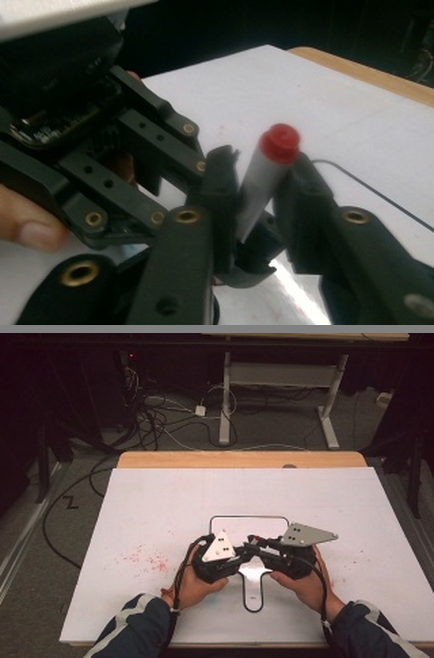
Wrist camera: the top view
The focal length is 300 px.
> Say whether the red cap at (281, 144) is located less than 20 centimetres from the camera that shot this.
Yes.
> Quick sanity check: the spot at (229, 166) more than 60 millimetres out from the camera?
Yes.
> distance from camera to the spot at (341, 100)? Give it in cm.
36.9
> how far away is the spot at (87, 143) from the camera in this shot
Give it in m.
0.124
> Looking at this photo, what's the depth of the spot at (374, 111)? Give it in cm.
34.4
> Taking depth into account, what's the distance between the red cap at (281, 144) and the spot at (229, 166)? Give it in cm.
1.9
